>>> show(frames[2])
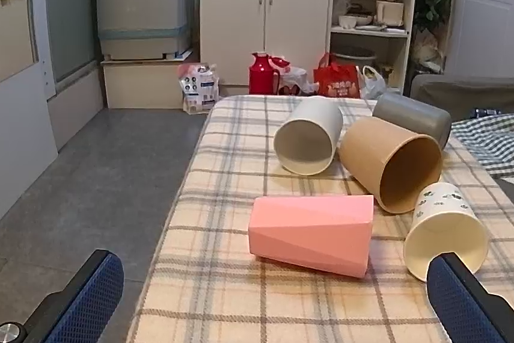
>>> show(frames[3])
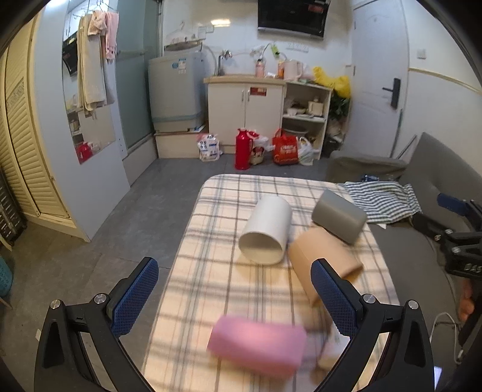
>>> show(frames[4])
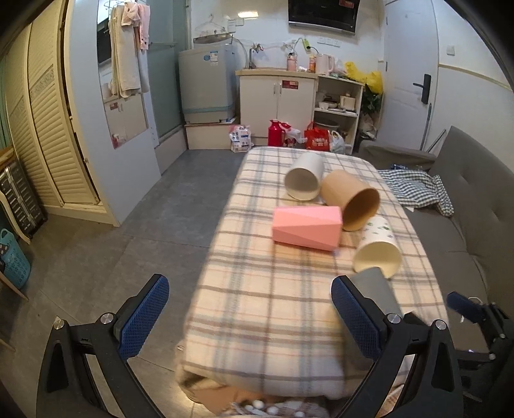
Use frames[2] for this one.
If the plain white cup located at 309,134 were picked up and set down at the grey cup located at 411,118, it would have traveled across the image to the right.
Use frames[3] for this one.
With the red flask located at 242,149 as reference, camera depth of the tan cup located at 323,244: closer.
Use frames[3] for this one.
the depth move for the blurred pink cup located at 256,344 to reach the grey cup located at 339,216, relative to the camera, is farther
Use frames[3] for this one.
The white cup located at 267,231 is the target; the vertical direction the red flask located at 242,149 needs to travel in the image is down.
